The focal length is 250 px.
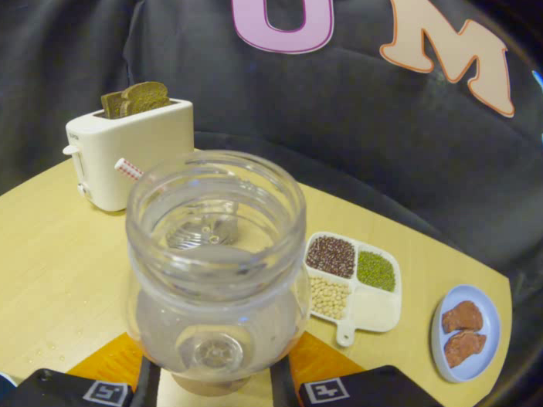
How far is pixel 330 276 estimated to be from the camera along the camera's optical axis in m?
0.293

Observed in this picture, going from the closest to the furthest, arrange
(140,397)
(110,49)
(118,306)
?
(140,397), (118,306), (110,49)

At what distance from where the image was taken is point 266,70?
1.784ft

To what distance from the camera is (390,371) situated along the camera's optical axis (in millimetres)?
70

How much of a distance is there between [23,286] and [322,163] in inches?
26.14

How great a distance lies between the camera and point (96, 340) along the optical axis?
180 millimetres

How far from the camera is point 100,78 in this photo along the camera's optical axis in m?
0.599

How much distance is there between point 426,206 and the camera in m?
0.519

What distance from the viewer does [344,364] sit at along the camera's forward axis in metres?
0.087

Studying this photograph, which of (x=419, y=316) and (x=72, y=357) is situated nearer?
(x=72, y=357)

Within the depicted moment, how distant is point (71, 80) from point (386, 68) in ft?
2.788

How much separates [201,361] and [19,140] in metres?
0.825

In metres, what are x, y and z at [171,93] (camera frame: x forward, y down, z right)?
(0.703, -0.420, -0.300)

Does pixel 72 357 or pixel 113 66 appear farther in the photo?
pixel 113 66

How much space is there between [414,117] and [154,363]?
0.585 metres

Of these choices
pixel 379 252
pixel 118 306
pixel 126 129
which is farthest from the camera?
pixel 379 252

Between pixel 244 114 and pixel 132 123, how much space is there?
390 mm

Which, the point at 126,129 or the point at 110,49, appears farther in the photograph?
the point at 110,49

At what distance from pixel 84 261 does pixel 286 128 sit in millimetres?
546

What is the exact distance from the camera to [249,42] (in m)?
0.511

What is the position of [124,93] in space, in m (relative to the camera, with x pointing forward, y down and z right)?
(0.321, -0.212, -0.220)

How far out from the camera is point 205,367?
0.254 ft

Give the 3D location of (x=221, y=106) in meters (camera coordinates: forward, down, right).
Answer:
(0.661, -0.316, -0.128)
